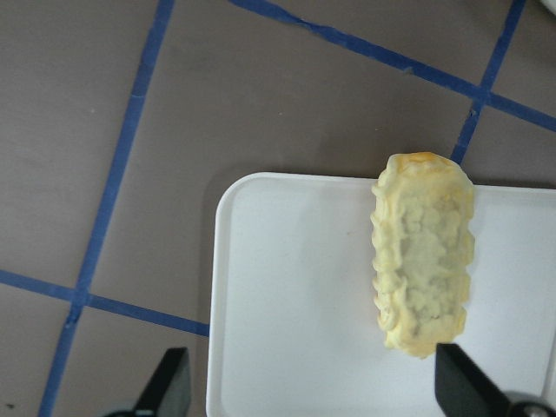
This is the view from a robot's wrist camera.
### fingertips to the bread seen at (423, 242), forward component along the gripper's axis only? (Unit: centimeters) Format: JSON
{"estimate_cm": 11.5}

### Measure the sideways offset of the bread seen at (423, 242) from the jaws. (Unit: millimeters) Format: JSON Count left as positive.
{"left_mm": -85}

